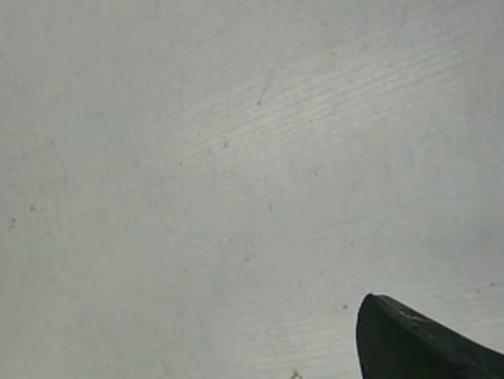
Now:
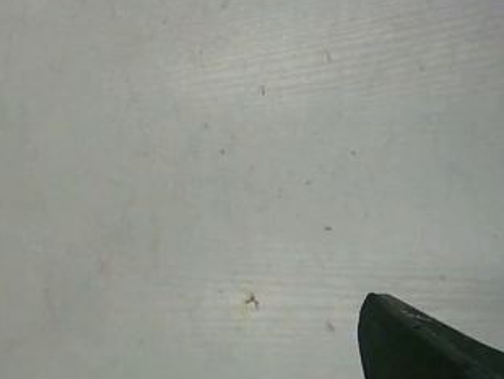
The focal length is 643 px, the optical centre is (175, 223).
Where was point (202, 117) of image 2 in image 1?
[225, 235]
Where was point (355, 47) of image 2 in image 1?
[334, 162]
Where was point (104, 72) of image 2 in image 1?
[139, 211]
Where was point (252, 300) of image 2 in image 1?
[297, 375]
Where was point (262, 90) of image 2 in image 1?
[269, 206]
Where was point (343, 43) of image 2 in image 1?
[325, 160]
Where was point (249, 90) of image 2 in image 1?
[259, 207]
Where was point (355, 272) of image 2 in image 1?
hidden
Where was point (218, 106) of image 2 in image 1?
[237, 224]
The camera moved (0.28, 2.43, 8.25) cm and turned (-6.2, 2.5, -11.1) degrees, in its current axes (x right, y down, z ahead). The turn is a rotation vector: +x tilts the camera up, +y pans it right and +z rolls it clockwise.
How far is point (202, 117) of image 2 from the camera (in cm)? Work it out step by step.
Match in image 1: (225, 235)
Lens distortion: small
Without the rotation = (225, 235) rotated by (6.2, -2.5, 11.1) degrees = (201, 172)
Shift in y = 172 − 117 = 55 px
Pixels from centre = 172 − 223 = -51 px
Depth = (focal length × move down − pixels from centre × move ahead) / shift = (643 × 2.43 − (-51) × 8.25) / 55 = (1562.49 − (-420.75)) / 55 = 1983.24 / 55 = 36.1 cm
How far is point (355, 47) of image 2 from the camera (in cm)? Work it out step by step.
Match in image 1: (334, 162)
Lens distortion: small
Without the rotation = (334, 162) rotated by (6.2, -2.5, 11.1) degrees = (322, 122)
Shift in y = 122 − 47 = 75 px
Pixels from centre = 122 − 223 = -101 px
Depth = (focal length × move down − pixels from centre × move ahead) / shift = (643 × 2.43 − (-101) × 8.25) / 75 = (1562.49 − (-833.25)) / 75 = 2395.74 / 75 = 31.9 cm
